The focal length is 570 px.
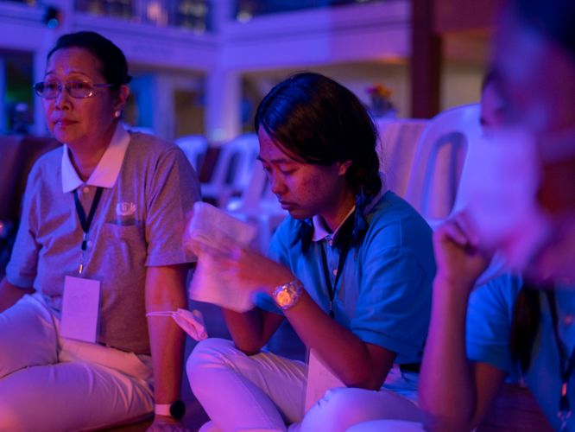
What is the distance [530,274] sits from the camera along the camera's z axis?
766 millimetres

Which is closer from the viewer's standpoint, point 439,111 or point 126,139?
point 126,139

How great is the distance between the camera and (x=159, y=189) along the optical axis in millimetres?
1517

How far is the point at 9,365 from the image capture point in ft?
4.67

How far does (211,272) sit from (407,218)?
404 millimetres

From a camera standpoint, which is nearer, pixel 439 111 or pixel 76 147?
pixel 76 147

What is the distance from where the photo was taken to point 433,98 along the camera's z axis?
280 inches

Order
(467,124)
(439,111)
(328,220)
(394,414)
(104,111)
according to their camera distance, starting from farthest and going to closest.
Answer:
1. (439,111)
2. (467,124)
3. (104,111)
4. (328,220)
5. (394,414)

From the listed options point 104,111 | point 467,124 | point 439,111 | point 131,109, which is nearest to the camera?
point 104,111

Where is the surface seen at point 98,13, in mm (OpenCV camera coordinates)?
(-3457, -3710, 10445)

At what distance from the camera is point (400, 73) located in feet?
37.3

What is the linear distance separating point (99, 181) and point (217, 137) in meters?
11.2

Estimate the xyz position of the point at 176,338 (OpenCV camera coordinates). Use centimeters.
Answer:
(-29, 32, 150)

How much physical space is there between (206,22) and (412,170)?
10529 mm

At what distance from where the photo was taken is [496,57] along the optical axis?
628 mm

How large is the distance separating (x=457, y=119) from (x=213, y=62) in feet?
33.4

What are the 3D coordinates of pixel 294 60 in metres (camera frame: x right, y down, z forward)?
(0.14, -3.00, 11.03)

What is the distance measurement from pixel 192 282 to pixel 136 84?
12.0m

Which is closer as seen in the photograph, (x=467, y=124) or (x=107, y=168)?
(x=107, y=168)

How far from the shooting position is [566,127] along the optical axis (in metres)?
0.61

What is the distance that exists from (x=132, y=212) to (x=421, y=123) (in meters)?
1.84

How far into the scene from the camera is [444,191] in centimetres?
273

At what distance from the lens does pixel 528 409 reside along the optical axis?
1758 millimetres
